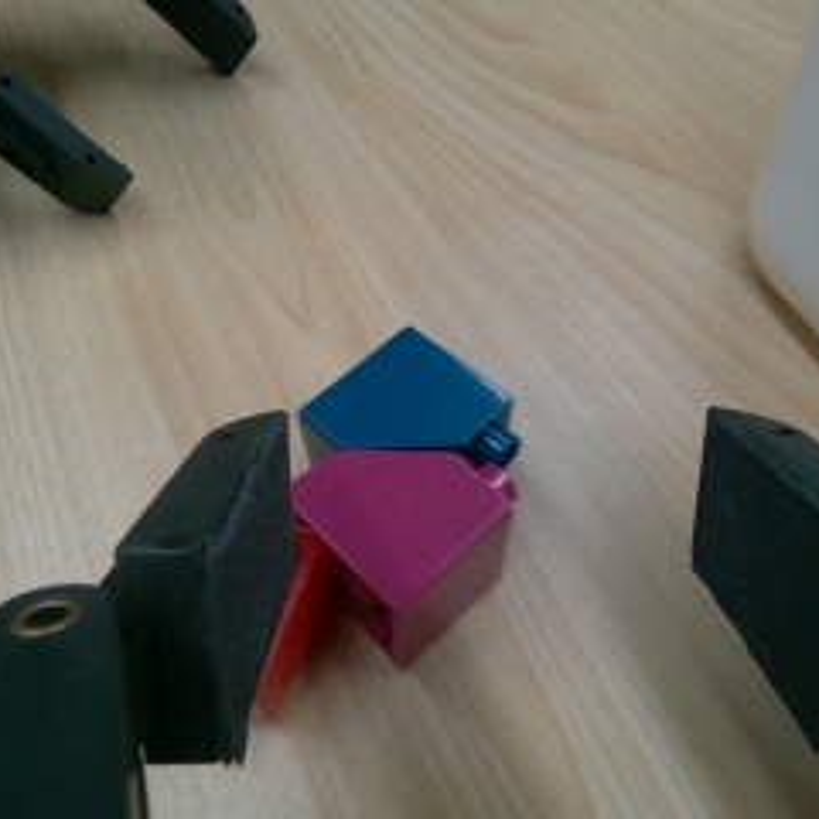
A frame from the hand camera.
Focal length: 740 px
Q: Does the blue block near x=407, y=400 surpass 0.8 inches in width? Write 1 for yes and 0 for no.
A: 1
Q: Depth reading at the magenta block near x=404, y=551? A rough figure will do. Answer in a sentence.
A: Measured from the camera, the magenta block near x=404, y=551 is 5 inches away.
